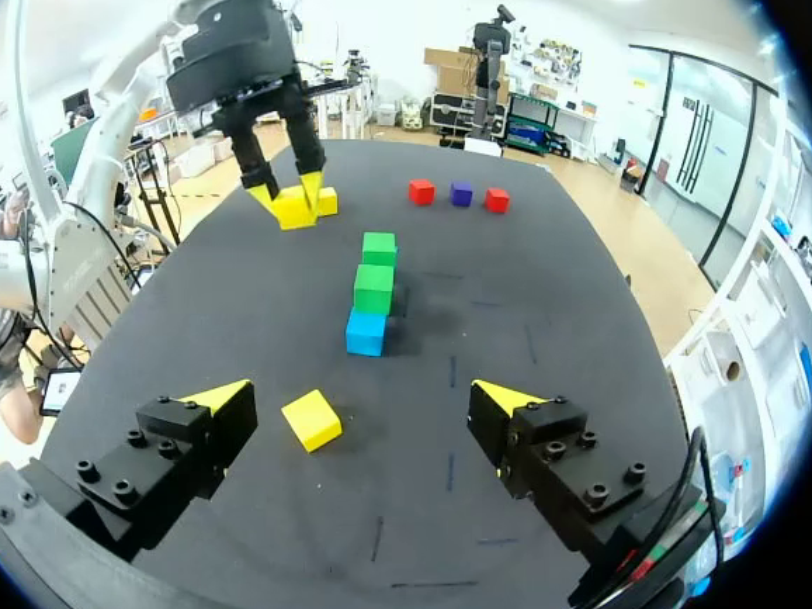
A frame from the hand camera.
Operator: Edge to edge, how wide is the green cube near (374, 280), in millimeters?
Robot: 30 mm wide.
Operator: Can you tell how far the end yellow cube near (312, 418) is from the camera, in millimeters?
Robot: It's 181 mm away.
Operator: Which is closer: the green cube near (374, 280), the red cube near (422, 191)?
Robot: The green cube, I think.
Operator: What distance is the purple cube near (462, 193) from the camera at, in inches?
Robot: Roughly 17.4 in from the viewpoint.
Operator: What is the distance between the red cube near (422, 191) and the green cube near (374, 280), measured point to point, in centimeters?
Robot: About 25.4 cm, straight-line.
